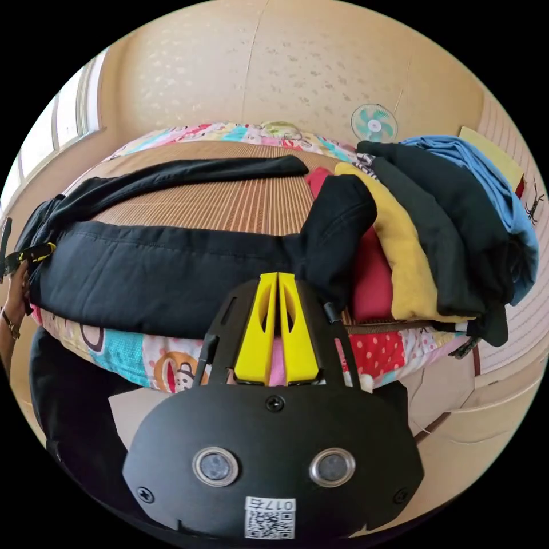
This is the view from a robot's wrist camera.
1. So how far away from us is the spot at pixel x=391, y=209 in this picture in mm? Roughly is fine. Leave out the unit.
174
2. does the spot at pixel x=395, y=159 sit closer to the lens than the spot at pixel x=155, y=168 does
Write 1 for yes and 0 for no.
1
3. Find the depth of the spot at pixel x=224, y=421. In mm, please. Roughly is fine. Leave out the unit.
38
4. Estimate the distance from the camera to the spot at pixel x=385, y=163. In mm, please. Roughly is fine. Leave out the unit.
197
